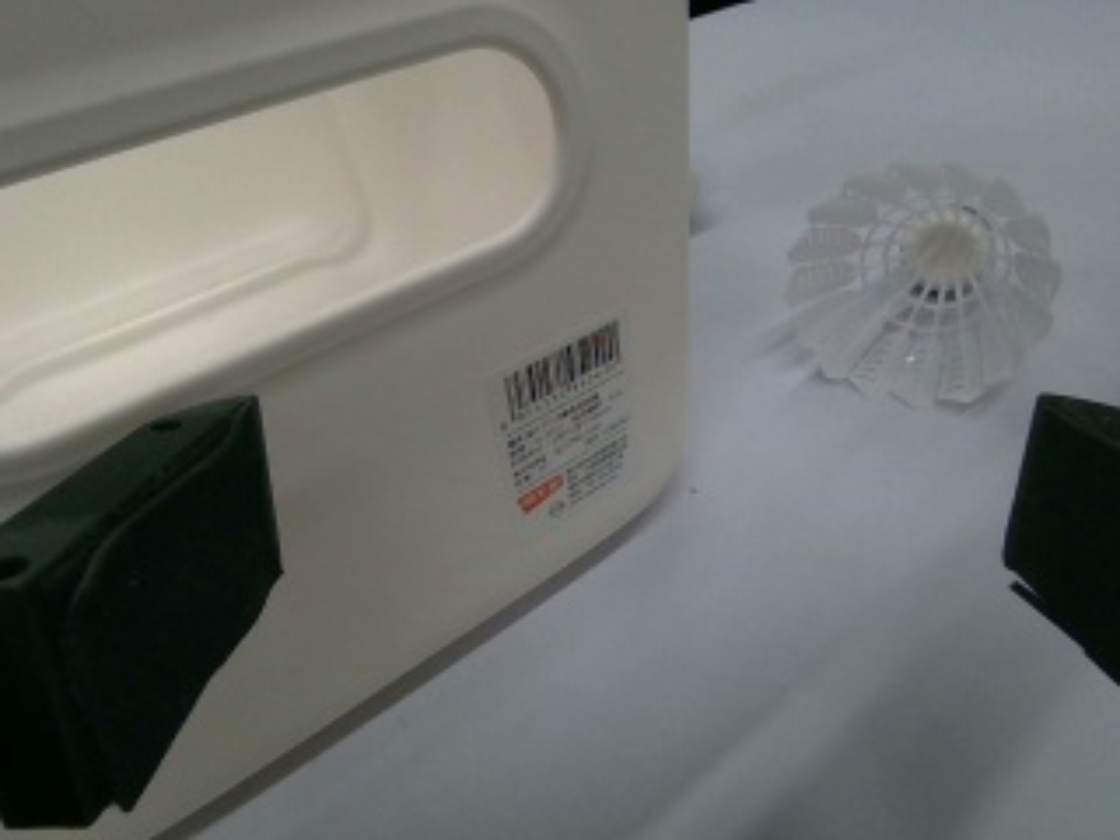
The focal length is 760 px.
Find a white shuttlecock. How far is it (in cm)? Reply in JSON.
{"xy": [883, 239], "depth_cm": 20.1}
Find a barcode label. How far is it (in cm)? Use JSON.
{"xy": [554, 376], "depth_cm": 13.4}
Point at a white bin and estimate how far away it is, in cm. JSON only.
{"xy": [323, 204], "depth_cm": 31.7}
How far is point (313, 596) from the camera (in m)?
0.122
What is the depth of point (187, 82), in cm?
7.7
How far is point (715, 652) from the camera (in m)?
0.153
